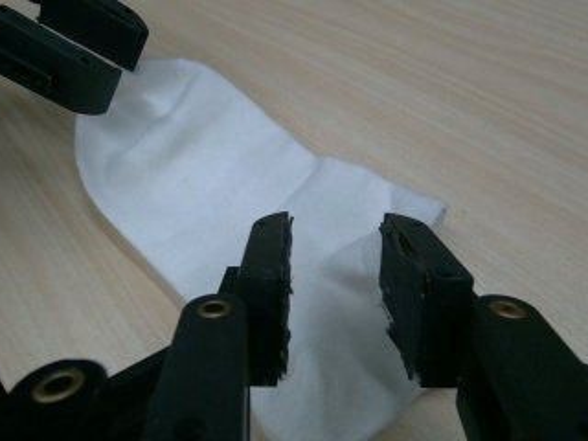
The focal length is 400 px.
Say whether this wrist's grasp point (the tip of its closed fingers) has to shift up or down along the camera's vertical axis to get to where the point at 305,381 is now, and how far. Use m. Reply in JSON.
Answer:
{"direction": "down", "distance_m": 0.038}

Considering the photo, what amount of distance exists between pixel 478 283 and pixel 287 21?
0.601ft

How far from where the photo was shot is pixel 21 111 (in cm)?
22.1

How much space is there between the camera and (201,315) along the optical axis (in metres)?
0.066

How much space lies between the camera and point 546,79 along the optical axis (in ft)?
0.622

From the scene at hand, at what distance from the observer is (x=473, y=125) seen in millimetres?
180

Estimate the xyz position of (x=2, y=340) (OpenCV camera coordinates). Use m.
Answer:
(-0.110, 0.046, 0.152)

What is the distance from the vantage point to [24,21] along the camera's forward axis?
141 mm

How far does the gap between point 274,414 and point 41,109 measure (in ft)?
0.680

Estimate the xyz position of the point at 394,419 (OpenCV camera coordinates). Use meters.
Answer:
(0.031, 0.061, 0.122)

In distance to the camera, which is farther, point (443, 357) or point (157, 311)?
point (157, 311)

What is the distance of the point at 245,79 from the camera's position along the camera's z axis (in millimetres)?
213

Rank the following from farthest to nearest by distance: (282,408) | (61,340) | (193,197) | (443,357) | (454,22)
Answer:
(454,22) > (193,197) > (61,340) > (282,408) > (443,357)

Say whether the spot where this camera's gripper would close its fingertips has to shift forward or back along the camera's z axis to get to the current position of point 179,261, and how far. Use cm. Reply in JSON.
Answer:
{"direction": "forward", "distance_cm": 4.7}

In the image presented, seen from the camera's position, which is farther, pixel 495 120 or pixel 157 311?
pixel 495 120

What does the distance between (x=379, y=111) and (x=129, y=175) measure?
0.120 metres

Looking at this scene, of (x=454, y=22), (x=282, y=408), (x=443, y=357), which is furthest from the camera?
(x=454, y=22)

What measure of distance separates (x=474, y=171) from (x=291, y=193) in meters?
0.078

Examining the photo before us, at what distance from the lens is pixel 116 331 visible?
14.9cm

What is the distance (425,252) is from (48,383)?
65 mm

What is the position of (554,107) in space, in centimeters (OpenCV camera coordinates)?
(12.0, -5.2, 18.0)

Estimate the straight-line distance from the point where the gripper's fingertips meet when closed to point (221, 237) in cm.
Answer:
6.4

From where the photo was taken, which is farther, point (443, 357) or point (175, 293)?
point (175, 293)

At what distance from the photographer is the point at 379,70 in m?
0.206

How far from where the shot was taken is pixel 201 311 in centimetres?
6.7

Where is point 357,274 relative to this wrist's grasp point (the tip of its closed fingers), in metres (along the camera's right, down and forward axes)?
(0.009, 0.010, 0.011)

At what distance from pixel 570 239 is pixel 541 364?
11.7cm
